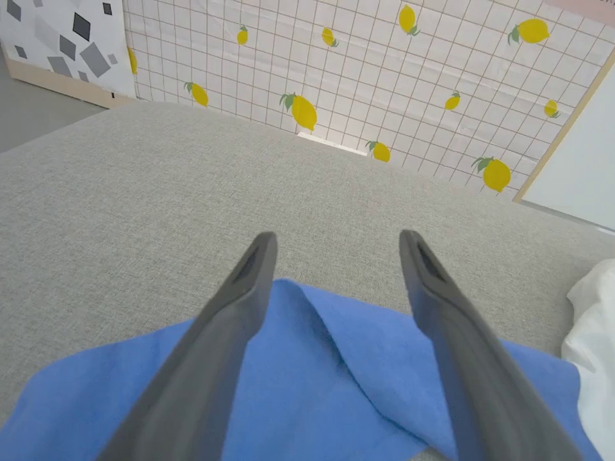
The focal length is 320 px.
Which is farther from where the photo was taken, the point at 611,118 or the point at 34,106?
the point at 34,106

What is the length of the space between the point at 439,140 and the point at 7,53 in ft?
4.927

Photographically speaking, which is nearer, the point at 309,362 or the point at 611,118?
the point at 309,362

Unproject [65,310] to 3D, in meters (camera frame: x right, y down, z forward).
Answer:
(-0.151, 0.050, 0.201)

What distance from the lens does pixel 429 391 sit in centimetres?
19.3

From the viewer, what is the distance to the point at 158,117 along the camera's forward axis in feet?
1.381

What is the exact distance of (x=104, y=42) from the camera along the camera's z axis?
96.7 cm

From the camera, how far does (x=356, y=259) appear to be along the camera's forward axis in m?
0.265

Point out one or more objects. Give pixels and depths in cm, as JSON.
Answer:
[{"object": "lemon-patterned panel", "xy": [366, 71], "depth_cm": 81.4}]

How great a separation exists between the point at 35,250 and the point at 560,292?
17.19 inches

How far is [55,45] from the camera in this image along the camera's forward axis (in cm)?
102.1

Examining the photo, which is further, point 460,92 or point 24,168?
point 460,92

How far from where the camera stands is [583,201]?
1007 mm

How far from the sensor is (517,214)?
1.271ft

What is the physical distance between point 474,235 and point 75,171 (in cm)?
40.3

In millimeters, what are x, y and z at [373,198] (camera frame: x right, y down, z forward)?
(72, -35, 342)

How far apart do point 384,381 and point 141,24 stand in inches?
44.34

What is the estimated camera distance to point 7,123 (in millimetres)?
980
